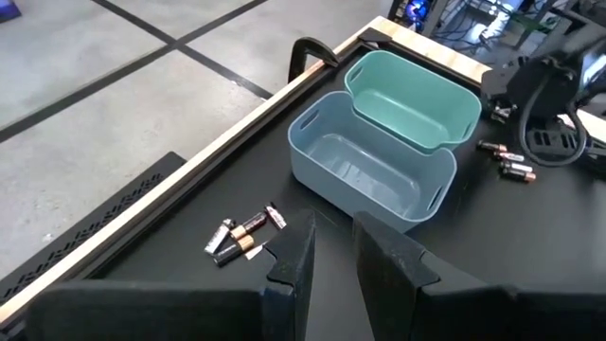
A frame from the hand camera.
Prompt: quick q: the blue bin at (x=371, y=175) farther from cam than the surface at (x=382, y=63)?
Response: no

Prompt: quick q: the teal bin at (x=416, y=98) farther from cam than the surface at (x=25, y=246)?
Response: no

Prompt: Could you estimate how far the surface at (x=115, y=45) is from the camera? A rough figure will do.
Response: 183 cm

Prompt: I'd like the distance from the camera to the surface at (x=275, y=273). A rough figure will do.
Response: 6 cm

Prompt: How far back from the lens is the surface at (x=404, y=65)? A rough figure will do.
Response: 53 cm

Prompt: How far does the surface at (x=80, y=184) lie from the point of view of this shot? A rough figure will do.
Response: 129 cm

